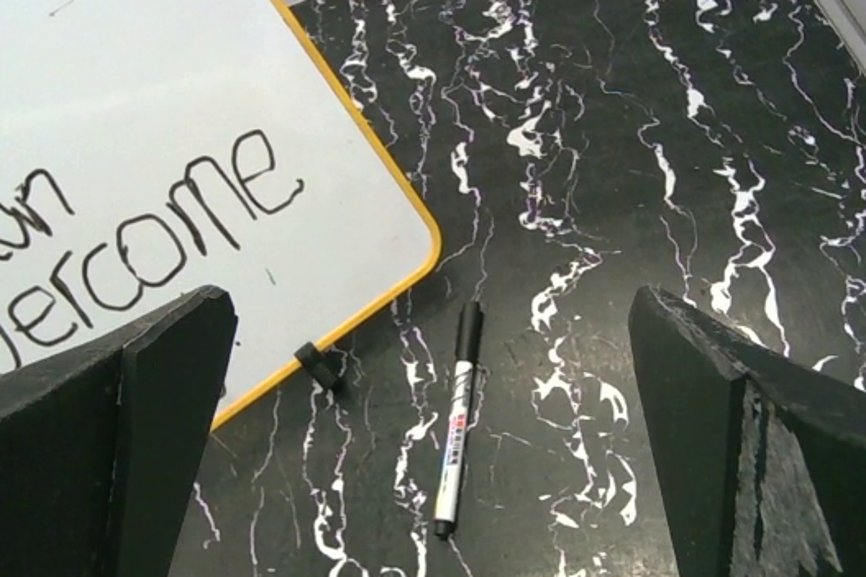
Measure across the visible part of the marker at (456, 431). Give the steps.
Actual size ≈ 14.0 cm
Endpoints: (443, 538), (473, 302)
Apparent size = √((473 − 443)² + (538 − 302)²) = 238 px
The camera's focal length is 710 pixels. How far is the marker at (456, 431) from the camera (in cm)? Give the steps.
Depth = focal length × actual size / apparent size = 710 × 14.0 / 238 = 41.8 cm
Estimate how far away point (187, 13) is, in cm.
41.0
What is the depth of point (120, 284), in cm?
41.5
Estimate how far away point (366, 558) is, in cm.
38.8
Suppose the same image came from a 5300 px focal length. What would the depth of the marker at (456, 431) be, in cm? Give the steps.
Depth = focal length × actual size / apparent size = 5300 × 14.0 / 238 = 311.8 cm
